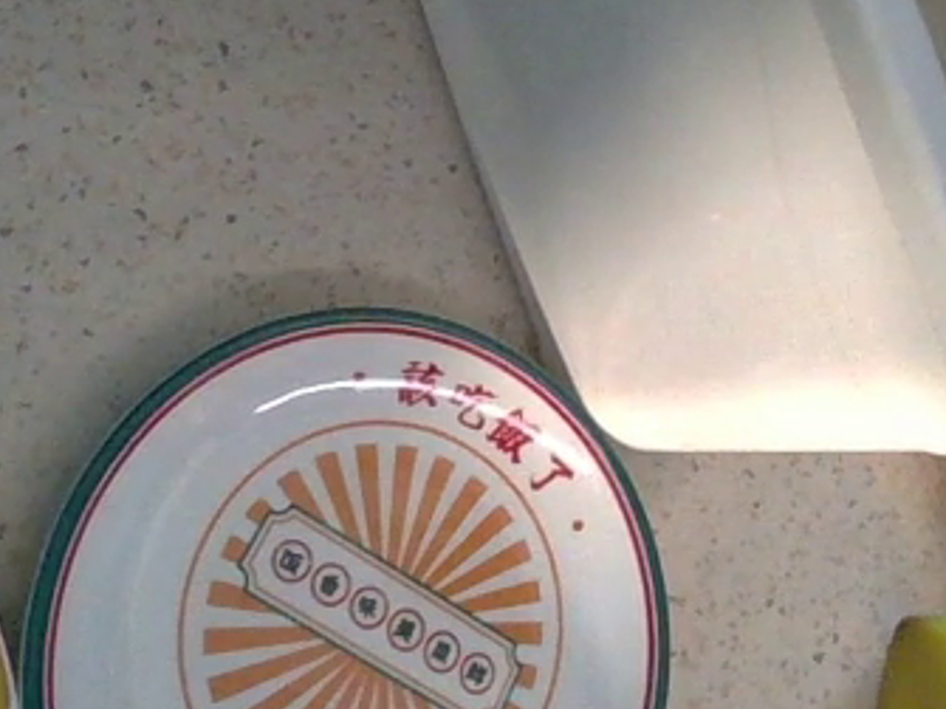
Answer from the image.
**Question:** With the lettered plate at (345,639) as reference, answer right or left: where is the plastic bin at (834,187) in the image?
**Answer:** Right.

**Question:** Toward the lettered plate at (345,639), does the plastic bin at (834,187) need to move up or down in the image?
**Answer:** Down.

